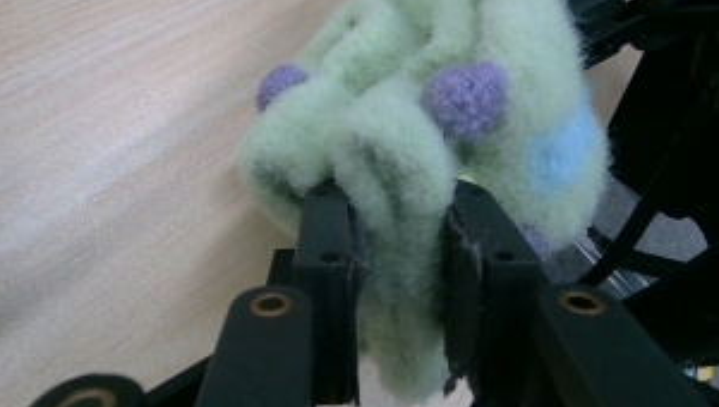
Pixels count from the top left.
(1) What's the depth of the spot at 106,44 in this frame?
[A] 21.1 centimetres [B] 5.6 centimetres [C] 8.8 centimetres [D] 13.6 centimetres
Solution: D
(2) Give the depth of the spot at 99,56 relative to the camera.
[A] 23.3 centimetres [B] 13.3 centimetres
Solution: B
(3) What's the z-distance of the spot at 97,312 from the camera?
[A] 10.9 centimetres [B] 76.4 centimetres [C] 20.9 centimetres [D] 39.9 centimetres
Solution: A
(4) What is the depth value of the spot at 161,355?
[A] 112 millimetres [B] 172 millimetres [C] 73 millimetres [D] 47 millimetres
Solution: A
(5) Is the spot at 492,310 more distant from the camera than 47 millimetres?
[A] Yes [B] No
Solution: A
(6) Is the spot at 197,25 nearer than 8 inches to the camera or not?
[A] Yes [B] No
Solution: A
